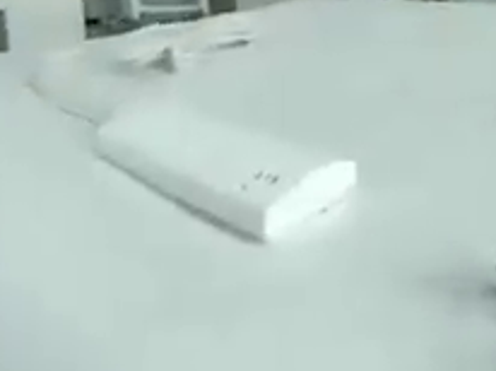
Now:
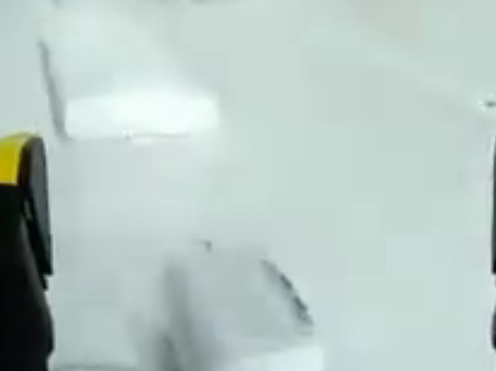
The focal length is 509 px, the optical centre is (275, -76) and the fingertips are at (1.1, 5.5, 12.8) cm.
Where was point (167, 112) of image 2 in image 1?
[329, 187]
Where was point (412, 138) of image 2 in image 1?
[477, 146]
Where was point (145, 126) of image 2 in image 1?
[316, 205]
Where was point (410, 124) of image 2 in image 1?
[464, 136]
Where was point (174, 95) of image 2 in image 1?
[318, 169]
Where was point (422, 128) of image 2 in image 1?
[475, 137]
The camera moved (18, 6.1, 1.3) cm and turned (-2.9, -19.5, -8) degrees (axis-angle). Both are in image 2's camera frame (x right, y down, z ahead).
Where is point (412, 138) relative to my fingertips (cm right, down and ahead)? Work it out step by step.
Same point in image 1: (477, 146)
Lens distortion: too large to triangulate
Depth ≈ 30.9 cm
Right of the camera ≈ 9.2 cm
Down from the camera ≈ 14.3 cm
From the fingertips = (right, down, depth) − fingertips = (9.2, 14.3, 30.9) − (1.1, 5.5, 12.8) = (8.1, 8.8, 18.1) cm
Would the fingertips close on that exact spot? no
